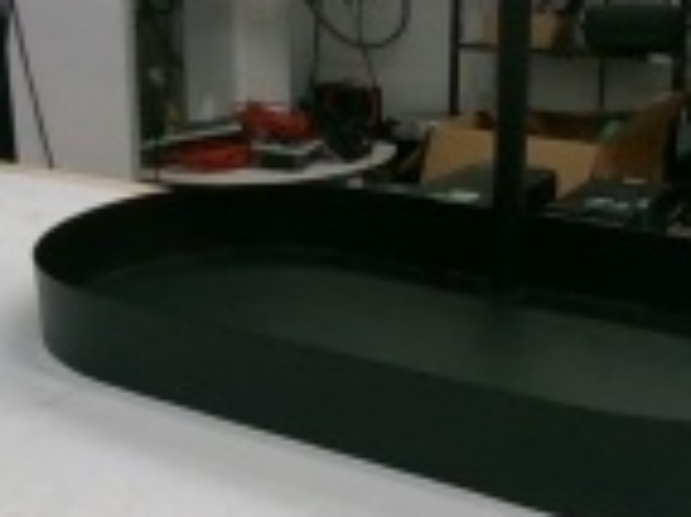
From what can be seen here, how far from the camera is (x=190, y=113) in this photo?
10.469 ft

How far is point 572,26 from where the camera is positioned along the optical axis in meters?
3.04

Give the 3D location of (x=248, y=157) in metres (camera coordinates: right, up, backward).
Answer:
(-0.286, 0.296, -3.094)

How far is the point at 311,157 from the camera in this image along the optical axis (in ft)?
10.24

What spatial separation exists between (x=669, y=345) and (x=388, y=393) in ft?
0.42

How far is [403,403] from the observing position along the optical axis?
26.9cm

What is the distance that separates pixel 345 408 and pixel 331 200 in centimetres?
17.9

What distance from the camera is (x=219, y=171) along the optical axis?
3.05 meters

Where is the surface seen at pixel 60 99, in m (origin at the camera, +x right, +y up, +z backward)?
(-0.667, 0.371, -2.451)

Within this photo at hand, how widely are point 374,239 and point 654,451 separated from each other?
215 mm

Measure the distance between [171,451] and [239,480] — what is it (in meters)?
0.03

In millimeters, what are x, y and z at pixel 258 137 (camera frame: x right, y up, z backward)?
(-260, 356, -3128)

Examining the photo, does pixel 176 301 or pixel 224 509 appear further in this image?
pixel 176 301

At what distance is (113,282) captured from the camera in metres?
0.41

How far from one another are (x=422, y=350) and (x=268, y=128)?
2772 millimetres

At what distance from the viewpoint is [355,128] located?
3.29 meters

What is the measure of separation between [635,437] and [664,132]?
2.64m

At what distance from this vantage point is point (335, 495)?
251 mm

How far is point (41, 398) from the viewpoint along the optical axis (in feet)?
1.00

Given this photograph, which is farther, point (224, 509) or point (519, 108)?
point (519, 108)
